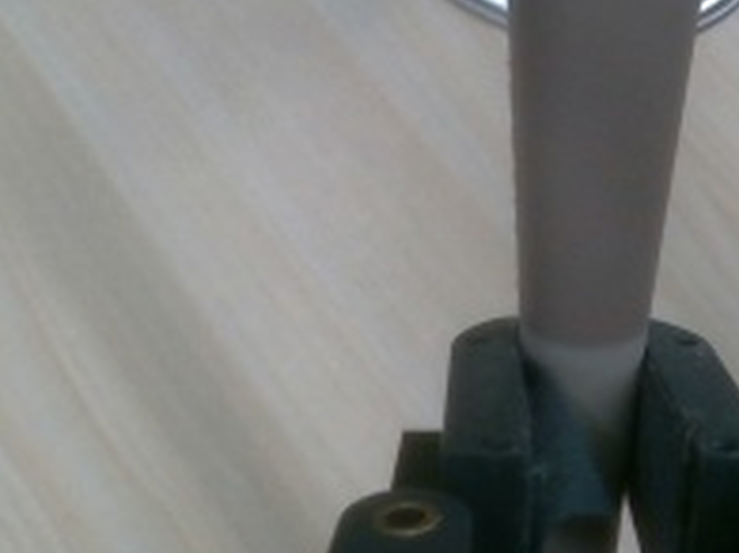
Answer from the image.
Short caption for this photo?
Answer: Robot gripper above a wood-grain surface
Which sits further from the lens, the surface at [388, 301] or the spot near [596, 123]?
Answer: My answer is the surface at [388, 301].
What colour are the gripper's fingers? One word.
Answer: Black
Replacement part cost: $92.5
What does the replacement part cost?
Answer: $92.5
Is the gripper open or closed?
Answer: It is closed around an object.
